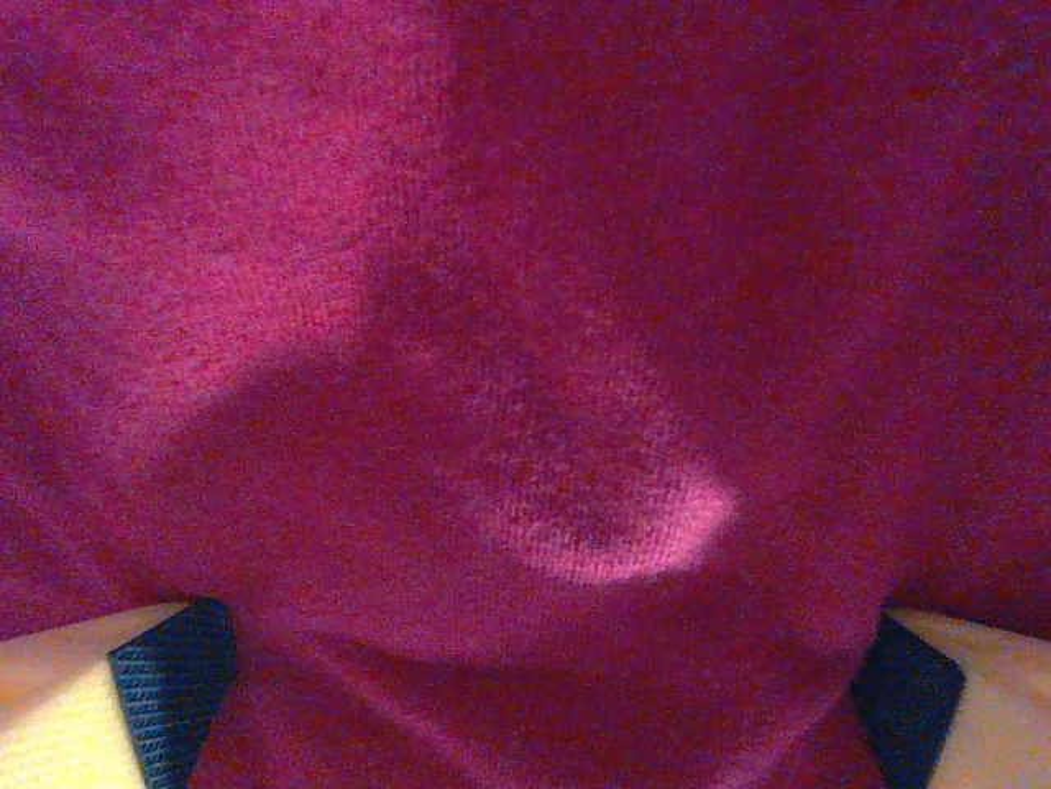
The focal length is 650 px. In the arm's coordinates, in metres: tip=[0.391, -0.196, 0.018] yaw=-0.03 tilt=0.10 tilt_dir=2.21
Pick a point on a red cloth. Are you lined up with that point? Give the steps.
Red cloth: pixel (555, 357)
Spot straight below the gripper: (532, 595)
Gap right in the image ~ 0.003 m
Gap up in the image ~ 0.038 m
Image right, in the arm's axes = (cos(yaw), sin(yaw)) = (cos(-0.03), sin(-0.03)) = (1.000, -0.030)
Image up, in the arm's axes = (-sin(yaw), cos(yaw)) = (0.030, 1.000)
Move = gap right * image right + gap up * image up = 0.003 * (1.000, -0.030) + 0.038 * (0.030, 1.000) = (0.004, 0.038) m
Goal = tip + move = (0.391, -0.196) + (0.004, 0.038) = (0.395, -0.158) m
Distance to move = sqrt(0.004**2 + 0.038**2) = 0.038 m
Lined up (within 0.02 m)? 0.038 >= 0.02, so no
